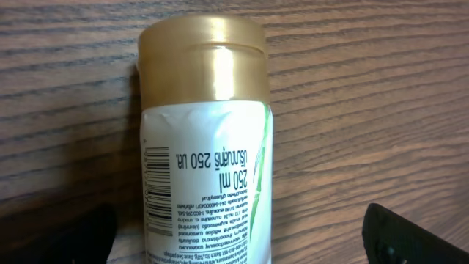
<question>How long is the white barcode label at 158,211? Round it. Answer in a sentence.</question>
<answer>The true length of the white barcode label at 158,211, not its pixel size, is 1 inch.</answer>
